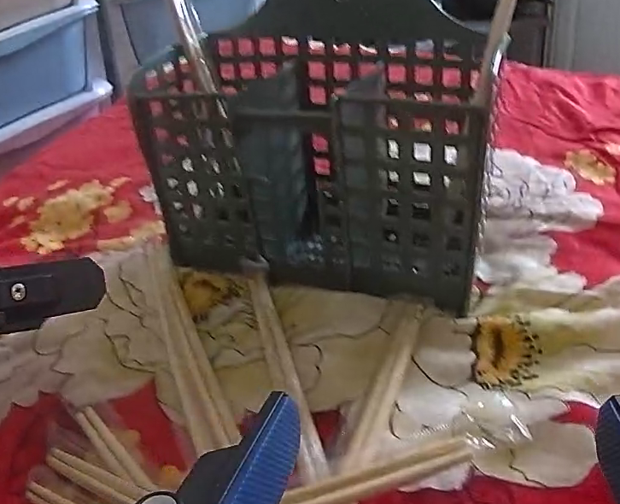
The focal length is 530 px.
From where this photo was taken, how far away is the dark green slotted utensil basket seen at <317, 172> in inches? Leave out the unit.
Answer:
9.5
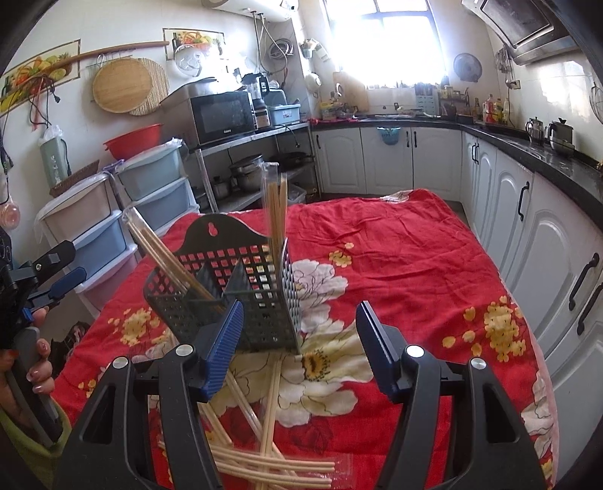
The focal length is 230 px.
From where this photo was taken, how far away is the loose chopsticks seen at <263, 444> in inches? Leave out the unit.
Answer:
6.2
